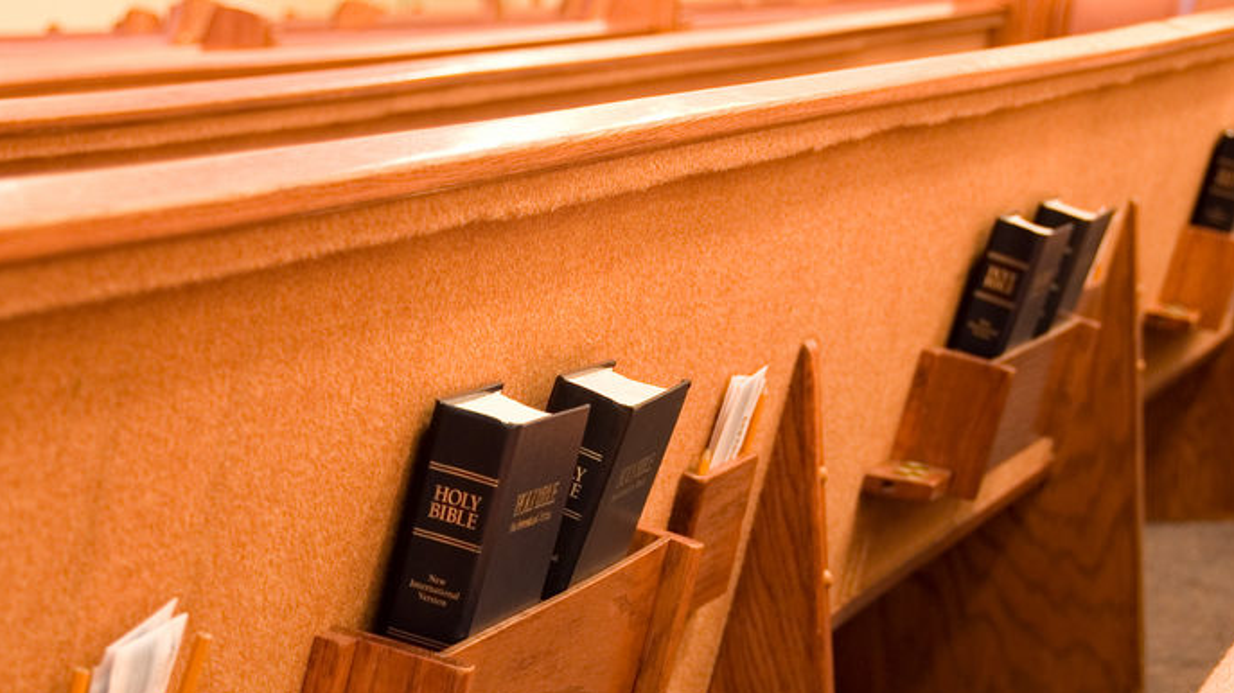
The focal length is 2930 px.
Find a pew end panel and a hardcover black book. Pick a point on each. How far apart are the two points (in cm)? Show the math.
Pew end panel: at (1233, 390), depth ≈ 437.0 cm
Hardcover black book: at (478, 517), depth ≈ 187.9 cm
Gap across the image ≈ 112.4 cm
Depth gap = 437.0 - 187.9 = 249.1 cm
Total distance = √(gap across the image² + depth gap²) = √(112.4² + 249.1²) = 273.3 cm
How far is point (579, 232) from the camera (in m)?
1.997
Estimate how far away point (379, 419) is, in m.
1.843
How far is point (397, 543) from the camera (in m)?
1.920
